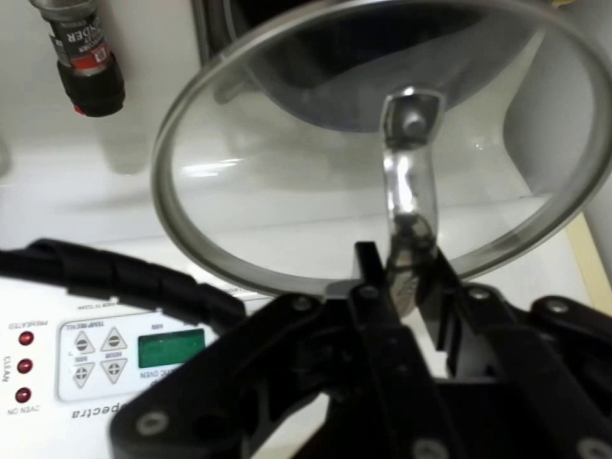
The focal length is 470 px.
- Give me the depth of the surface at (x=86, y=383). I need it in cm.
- approx. 31.1 cm
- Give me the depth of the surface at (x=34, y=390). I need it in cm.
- approx. 30.6 cm
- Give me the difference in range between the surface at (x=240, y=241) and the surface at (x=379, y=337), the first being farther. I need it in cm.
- approx. 26.1 cm
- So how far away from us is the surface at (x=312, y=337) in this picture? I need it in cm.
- approx. 11.9 cm
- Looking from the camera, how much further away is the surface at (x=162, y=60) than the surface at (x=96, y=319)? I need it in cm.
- approx. 4.9 cm
